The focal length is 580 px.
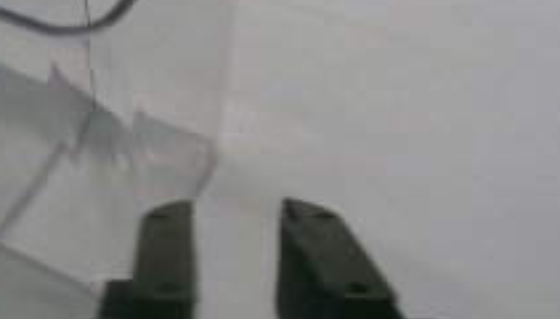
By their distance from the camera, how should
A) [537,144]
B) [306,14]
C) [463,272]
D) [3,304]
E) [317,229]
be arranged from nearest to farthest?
[317,229] < [3,304] < [463,272] < [537,144] < [306,14]

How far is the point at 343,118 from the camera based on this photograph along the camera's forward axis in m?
0.190

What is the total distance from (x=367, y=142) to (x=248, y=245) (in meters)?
0.054

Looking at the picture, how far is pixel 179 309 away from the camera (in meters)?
0.075

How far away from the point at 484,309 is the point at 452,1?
4.93 inches

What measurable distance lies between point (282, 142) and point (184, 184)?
40mm

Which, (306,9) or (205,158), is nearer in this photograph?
(205,158)

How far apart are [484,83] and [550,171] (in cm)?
3.8

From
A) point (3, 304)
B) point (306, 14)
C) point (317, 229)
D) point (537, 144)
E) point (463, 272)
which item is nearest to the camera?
point (317, 229)

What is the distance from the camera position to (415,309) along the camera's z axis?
153mm

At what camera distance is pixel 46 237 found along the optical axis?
0.145 metres

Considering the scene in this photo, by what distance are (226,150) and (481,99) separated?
0.087 metres

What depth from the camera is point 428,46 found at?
8.53 inches

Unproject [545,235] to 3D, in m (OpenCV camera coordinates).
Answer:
(0.073, 0.022, 0.173)

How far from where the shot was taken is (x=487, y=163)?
18.7 centimetres

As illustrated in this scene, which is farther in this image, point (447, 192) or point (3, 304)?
point (447, 192)

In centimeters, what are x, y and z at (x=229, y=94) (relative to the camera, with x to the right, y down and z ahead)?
(-1.7, -2.1, 19.1)

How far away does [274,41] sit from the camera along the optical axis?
20.9 centimetres

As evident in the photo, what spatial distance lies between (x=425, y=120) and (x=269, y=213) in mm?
63

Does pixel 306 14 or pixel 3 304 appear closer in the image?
pixel 3 304

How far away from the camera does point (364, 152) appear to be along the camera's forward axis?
183 millimetres

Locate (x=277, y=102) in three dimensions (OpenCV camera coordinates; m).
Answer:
(-0.002, -0.018, 0.191)

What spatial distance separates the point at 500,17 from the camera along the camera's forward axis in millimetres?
231
